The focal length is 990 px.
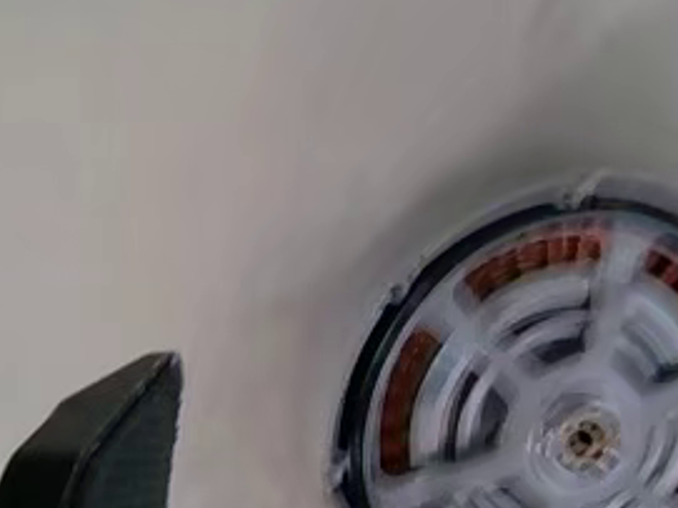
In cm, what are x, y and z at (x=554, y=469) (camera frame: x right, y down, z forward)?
(3.6, 3.6, 16.5)

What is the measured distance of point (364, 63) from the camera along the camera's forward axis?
185mm

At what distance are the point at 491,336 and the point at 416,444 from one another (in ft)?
0.071

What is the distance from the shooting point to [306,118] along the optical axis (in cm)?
18.5

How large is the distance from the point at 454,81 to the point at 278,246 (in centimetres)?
4.6

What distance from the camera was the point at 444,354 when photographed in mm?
162

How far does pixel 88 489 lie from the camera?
0.260ft

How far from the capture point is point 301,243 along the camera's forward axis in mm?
188

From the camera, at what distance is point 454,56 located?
18.7 cm

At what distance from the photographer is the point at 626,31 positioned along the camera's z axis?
0.192 meters

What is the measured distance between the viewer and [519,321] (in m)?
0.164

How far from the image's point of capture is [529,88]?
189 mm

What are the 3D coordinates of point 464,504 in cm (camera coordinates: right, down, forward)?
(2.1, 4.1, 16.3)

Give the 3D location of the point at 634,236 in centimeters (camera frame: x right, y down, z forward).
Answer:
(5.0, -0.3, 16.4)
